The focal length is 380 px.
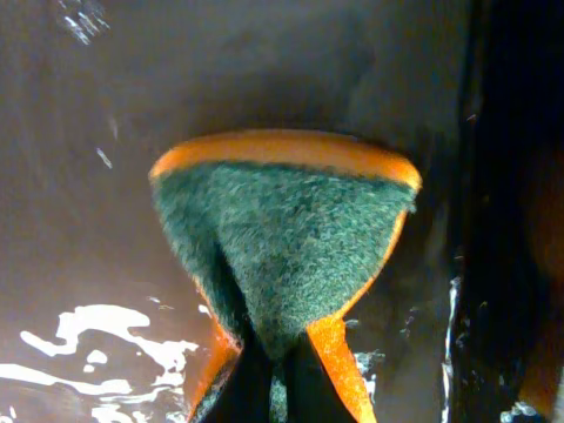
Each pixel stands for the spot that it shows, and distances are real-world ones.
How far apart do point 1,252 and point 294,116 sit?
0.305ft

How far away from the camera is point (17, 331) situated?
0.394 ft

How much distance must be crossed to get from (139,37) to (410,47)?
63 mm

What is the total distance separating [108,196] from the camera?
103 millimetres

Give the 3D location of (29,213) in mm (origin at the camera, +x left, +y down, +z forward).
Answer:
(70, 1, 106)

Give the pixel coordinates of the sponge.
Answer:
(282, 235)

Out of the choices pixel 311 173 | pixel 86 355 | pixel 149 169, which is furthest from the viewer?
pixel 86 355

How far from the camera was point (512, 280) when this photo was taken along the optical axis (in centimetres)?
10.2

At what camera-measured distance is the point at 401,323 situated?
0.351ft

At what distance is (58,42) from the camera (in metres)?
0.090

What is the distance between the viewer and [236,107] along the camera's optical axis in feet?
0.305

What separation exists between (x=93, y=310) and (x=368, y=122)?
0.318ft

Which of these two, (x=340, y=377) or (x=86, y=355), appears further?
(x=86, y=355)

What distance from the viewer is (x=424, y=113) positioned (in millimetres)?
91

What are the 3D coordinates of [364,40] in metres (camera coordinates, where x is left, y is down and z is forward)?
(-0.019, -0.039, 0.087)

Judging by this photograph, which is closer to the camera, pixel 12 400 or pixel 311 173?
pixel 311 173

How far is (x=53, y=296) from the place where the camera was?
0.115 m

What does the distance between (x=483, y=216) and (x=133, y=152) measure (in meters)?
0.091
